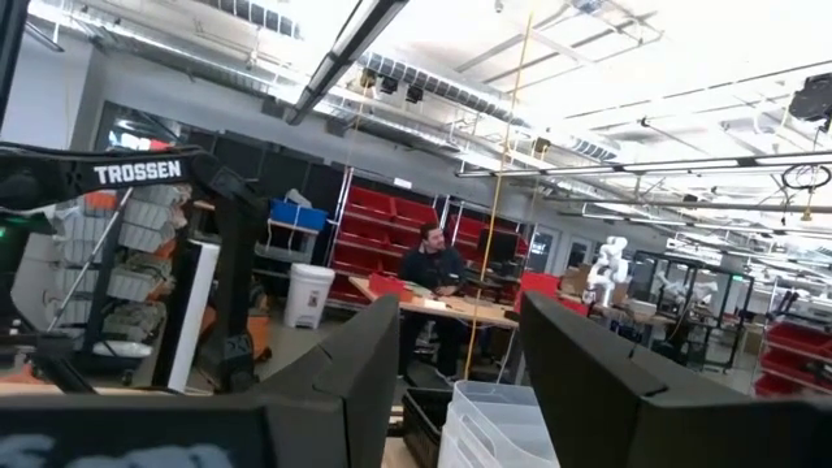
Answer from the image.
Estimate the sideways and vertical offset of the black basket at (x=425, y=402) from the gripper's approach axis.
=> left 0.1 inches; down 12.5 inches
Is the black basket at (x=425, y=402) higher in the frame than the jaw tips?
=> no
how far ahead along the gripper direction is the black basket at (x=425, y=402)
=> 12.4 inches
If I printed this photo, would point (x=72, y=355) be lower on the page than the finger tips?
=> yes
